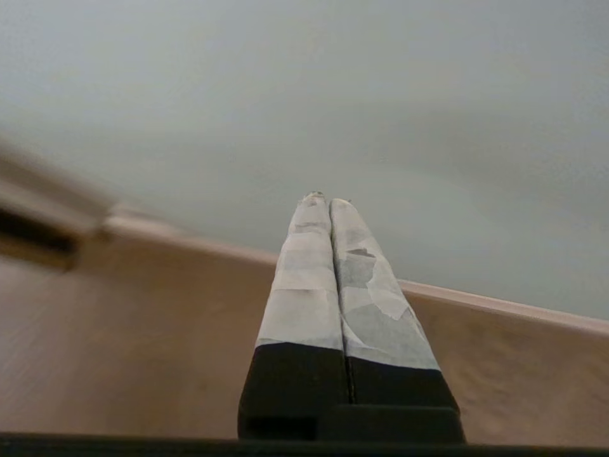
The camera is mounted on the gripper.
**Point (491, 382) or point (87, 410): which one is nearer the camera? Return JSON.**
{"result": "point (491, 382)"}

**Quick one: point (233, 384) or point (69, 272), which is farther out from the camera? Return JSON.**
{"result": "point (69, 272)"}

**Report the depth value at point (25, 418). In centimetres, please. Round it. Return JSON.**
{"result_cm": 91}

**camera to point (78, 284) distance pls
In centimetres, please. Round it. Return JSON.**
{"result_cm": 99}

